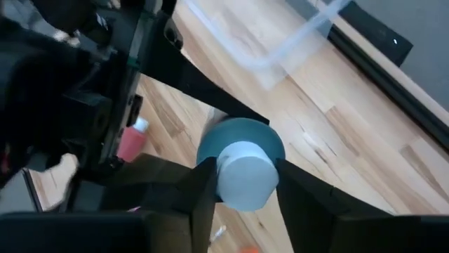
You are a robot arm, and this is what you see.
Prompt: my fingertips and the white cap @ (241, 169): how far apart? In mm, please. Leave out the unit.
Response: 13

